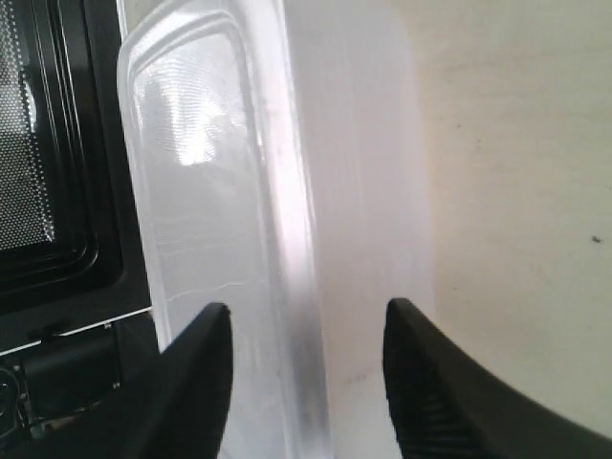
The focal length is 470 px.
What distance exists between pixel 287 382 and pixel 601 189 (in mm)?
101

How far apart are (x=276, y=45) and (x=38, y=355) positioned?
481 mm

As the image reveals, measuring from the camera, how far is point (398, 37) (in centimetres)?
16.2

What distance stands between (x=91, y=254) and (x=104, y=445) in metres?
0.341

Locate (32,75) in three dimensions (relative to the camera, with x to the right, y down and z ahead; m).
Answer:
(-0.195, -0.096, 0.341)

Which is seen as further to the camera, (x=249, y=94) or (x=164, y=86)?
(x=164, y=86)

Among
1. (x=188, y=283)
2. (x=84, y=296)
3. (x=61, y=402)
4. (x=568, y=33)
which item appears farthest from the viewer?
(x=61, y=402)

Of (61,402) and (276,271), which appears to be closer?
(276,271)

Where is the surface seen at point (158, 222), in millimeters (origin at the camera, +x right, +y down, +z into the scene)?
(-69, 6, 223)

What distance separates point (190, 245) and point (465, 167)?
4.38 inches

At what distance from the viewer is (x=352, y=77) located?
18.2 centimetres

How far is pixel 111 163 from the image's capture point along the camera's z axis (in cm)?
36.5

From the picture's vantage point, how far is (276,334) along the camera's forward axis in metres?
0.144

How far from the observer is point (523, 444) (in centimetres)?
6.2

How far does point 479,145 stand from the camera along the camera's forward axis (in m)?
0.143

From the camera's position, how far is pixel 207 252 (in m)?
0.182

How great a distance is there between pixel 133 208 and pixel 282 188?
28.6cm

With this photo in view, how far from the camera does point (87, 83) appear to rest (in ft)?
1.145

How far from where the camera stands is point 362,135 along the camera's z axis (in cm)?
18.3

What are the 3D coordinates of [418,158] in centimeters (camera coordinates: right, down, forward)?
(4.0, -1.8, 16.4)

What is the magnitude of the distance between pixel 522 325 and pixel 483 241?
0.089 ft

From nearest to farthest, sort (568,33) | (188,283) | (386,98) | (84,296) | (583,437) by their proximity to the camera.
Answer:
(583,437), (568,33), (386,98), (188,283), (84,296)

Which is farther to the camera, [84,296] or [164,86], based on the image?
[84,296]
